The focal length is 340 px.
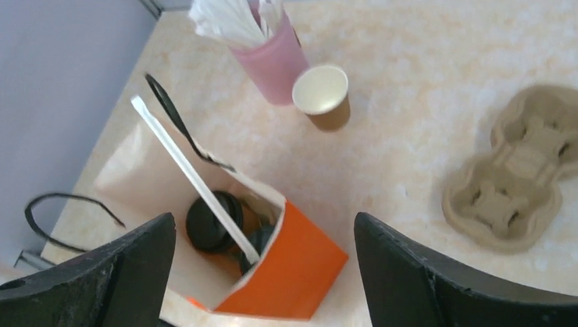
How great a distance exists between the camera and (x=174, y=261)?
33.2cm

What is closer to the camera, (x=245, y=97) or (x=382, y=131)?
(x=382, y=131)

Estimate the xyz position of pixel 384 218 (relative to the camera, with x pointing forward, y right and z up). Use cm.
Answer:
(50.5, 14.1, -8.2)

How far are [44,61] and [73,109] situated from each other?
0.406 feet

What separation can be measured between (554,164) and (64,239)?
884 millimetres

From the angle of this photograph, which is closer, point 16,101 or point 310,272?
point 310,272

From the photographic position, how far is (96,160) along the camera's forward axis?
788 millimetres

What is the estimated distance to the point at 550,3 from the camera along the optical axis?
1.820ft

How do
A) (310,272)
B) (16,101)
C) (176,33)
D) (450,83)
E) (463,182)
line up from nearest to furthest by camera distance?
(310,272) < (463,182) < (450,83) < (16,101) < (176,33)

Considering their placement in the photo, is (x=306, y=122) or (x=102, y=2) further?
(x=102, y=2)

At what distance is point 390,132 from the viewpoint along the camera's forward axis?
0.558 metres

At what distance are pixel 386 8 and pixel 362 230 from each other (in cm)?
64.3

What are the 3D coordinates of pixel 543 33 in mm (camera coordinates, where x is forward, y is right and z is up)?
(538, 391, 201)

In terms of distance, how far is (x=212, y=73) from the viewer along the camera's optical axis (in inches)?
30.12

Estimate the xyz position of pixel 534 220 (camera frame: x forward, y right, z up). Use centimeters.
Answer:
(37.8, 27.0, -6.3)

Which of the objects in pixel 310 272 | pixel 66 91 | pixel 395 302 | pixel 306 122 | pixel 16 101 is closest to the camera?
pixel 395 302

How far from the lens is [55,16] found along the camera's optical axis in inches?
29.23

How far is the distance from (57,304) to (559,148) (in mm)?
534

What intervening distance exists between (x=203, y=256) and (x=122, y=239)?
0.359 metres

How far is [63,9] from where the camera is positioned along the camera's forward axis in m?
0.758

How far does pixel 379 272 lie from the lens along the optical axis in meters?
0.116

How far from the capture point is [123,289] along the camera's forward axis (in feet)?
0.301

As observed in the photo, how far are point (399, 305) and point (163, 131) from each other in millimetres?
338
